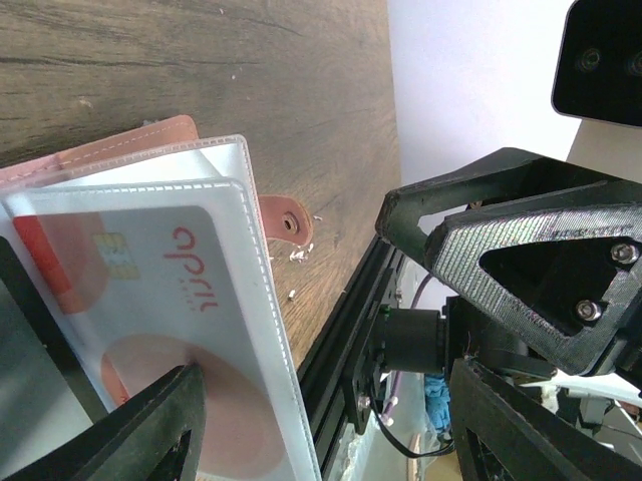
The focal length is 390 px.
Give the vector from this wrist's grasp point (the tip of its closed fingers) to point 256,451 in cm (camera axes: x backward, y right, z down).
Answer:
(-0.6, -1.8, 1.9)

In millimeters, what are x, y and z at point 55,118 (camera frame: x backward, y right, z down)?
(-104, -72, -33)

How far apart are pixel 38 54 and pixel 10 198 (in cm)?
4.5

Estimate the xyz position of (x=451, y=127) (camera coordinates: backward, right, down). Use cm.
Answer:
(-58.9, 19.1, -17.5)

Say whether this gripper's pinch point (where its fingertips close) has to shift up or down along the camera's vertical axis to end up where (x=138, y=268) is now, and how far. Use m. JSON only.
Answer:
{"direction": "up", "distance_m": 0.030}

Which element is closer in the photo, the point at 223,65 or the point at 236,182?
the point at 236,182

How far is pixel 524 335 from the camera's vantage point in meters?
0.124

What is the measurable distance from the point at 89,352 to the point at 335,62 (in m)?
0.288

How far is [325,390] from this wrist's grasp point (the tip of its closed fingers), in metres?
0.200

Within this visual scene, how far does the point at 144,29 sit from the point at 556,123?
574 mm

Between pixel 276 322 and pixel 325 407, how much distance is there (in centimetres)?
22.5

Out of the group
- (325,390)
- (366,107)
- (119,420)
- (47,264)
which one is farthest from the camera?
(366,107)

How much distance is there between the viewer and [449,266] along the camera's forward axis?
0.354ft

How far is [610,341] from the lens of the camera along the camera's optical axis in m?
0.130

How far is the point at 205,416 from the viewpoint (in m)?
0.098

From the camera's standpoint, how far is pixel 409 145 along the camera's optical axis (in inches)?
24.34

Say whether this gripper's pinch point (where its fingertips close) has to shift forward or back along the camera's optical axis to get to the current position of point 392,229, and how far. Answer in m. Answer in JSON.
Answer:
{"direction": "forward", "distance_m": 0.031}

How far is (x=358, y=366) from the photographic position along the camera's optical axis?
1.081ft

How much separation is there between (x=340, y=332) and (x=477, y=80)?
1.418 feet

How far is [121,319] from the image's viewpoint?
89 millimetres

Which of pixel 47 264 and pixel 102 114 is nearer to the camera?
pixel 47 264

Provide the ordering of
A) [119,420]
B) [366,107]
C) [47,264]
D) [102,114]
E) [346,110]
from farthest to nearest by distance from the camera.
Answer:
[366,107]
[346,110]
[102,114]
[47,264]
[119,420]

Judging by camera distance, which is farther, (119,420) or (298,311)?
(298,311)

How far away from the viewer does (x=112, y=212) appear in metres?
0.074

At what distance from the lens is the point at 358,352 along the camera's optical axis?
1.101 feet

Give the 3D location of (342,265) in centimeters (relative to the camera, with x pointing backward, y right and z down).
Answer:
(-33.0, 1.5, 1.8)

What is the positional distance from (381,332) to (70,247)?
32.7cm
